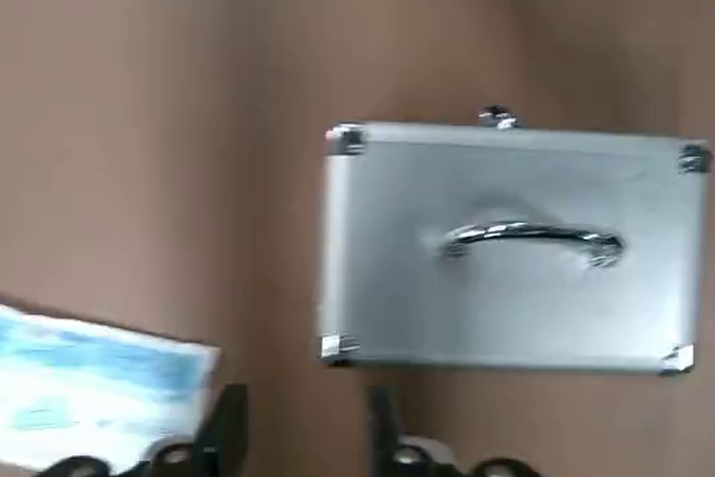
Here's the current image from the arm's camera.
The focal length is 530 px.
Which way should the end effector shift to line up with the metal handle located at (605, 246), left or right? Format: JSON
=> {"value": "right"}
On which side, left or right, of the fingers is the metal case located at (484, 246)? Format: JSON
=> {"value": "right"}
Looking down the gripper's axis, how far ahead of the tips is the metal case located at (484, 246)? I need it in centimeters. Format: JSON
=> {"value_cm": 18.6}
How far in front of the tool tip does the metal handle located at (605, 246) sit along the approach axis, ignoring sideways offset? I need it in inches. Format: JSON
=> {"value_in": 7.5}
